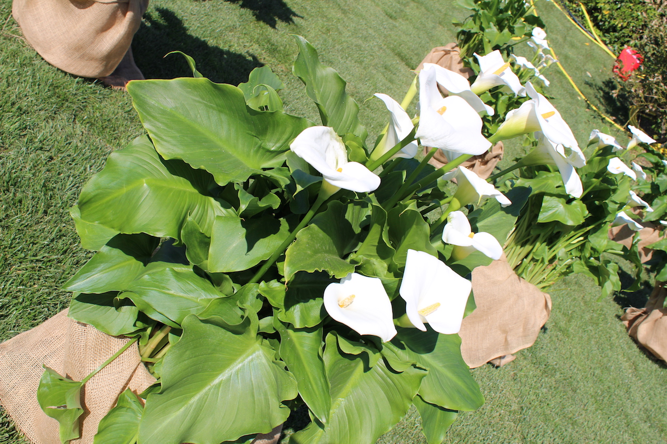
Which sits further from the lens, the white calla lily bloom at pixel (447, 120) or the large green leaf at pixel (212, 127)?
The large green leaf
Tell me the width of the large green leaf at pixel (212, 127) in the real world.
17.7 centimetres
What does the white calla lily bloom at pixel (447, 120) measure lengthwise?
16.7 centimetres
How far do you reckon the white calla lily bloom at pixel (447, 120) is from the large green leaf at pixel (212, 127)?
47.4 centimetres
